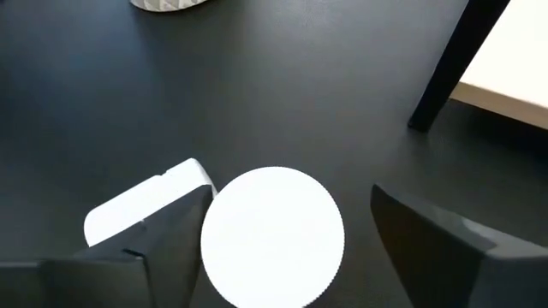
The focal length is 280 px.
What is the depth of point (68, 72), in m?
0.24
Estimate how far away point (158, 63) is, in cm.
22.5
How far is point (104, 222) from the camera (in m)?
0.14
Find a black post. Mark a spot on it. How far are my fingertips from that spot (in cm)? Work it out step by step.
Where the fingertips would meet: pixel (299, 198), depth ≈ 10.9 cm
Black post: pixel (449, 59), depth ≈ 11.2 cm
Ahead = object depth - fingertip depth = 11.2 - 10.9 = 0.3 cm
Right of the fingertips ≈ 6.2 cm
Down from the fingertips ≈ -5.6 cm
Total distance = √(ahead² + right² + down²) = √(0.3² + 6.2² + (-5.6)²) = 8.4 cm
